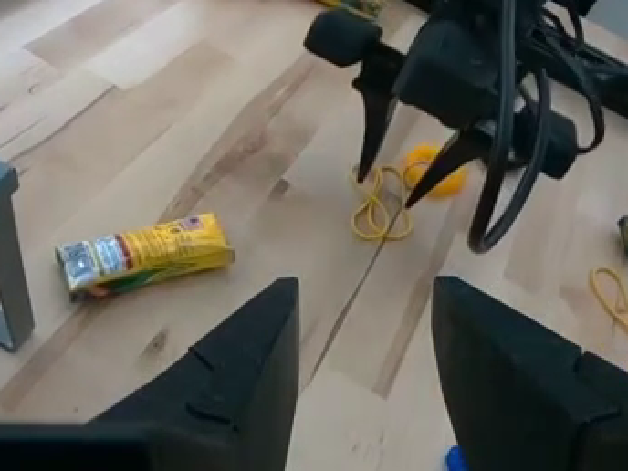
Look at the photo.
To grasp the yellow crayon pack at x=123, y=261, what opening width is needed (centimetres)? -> 2.9 centimetres.
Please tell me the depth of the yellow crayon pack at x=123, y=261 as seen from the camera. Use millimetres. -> 325 millimetres.
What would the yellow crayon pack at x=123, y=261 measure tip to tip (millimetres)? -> 91 millimetres.
